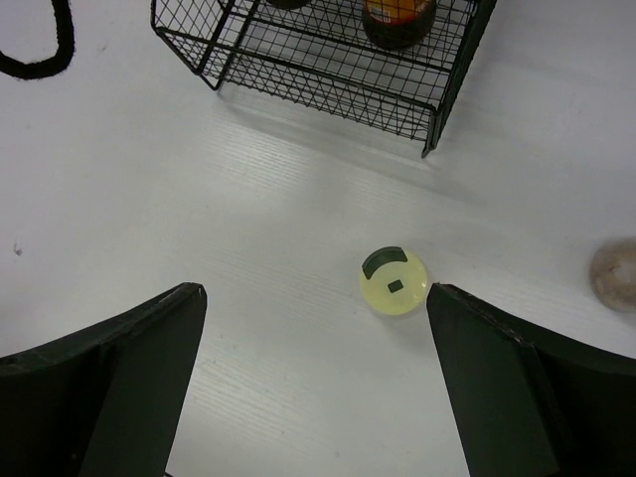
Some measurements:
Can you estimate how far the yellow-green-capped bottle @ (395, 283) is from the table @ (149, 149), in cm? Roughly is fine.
34 centimeters

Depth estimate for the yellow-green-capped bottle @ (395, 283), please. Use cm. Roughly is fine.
27 centimeters

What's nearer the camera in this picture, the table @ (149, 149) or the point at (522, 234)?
the point at (522, 234)

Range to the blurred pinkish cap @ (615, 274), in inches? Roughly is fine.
13 inches

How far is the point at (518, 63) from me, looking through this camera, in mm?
373 millimeters

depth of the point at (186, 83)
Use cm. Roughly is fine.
45 centimeters

